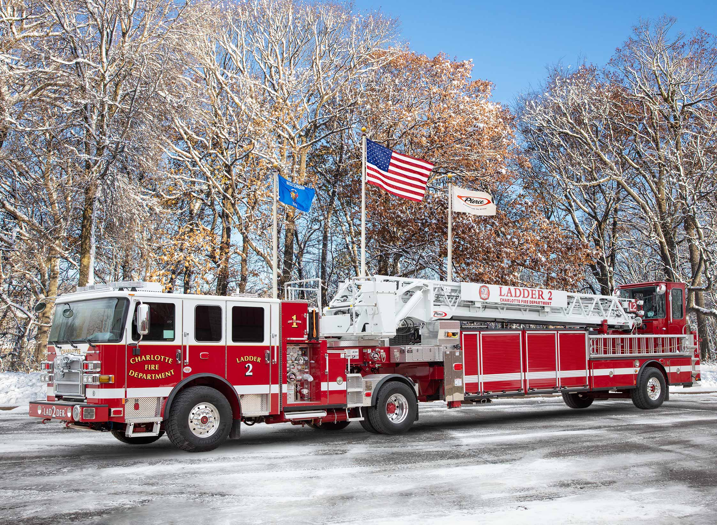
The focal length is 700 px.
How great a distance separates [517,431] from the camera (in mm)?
13383

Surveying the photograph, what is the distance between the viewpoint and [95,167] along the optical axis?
21.4 meters

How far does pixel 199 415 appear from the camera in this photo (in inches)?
412

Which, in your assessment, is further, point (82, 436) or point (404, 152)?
point (404, 152)

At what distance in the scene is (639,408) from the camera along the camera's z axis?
57.9 feet

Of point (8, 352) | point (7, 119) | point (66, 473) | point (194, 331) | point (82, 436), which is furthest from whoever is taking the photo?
point (8, 352)

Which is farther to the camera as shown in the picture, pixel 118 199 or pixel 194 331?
pixel 118 199

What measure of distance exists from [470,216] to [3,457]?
2185 cm

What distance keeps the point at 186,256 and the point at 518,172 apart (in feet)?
61.0

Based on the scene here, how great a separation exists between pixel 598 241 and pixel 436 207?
11264 millimetres

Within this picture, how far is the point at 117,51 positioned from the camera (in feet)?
74.2

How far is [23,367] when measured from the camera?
1004 inches

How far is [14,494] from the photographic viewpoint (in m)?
7.66

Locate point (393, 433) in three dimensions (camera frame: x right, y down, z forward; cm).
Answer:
(64, 311, 1277)

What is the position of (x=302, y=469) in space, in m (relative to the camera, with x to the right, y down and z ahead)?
(-0.74, 2.73, 9.27)

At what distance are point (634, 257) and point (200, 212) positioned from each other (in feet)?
78.3

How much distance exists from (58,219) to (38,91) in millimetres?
3953

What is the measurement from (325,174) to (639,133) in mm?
14906

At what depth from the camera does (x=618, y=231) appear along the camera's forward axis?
36.9 metres

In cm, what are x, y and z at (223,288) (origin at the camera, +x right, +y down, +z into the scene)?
(-540, 104, 2819)

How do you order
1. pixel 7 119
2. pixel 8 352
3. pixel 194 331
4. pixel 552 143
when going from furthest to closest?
pixel 552 143
pixel 8 352
pixel 7 119
pixel 194 331

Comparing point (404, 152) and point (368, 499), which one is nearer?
point (368, 499)

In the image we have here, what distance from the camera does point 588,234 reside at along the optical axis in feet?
115
